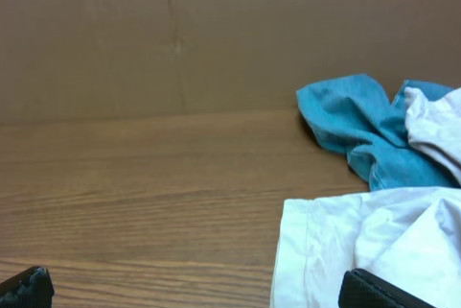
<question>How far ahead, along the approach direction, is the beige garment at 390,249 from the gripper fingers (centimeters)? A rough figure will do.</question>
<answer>Approx. 10 centimeters.</answer>
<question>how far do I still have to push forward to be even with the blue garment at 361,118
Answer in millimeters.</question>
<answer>Approx. 350 millimeters.</answer>
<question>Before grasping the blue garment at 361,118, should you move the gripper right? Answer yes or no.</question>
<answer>Yes.</answer>
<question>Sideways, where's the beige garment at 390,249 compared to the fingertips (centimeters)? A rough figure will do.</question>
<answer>14 centimeters right.</answer>
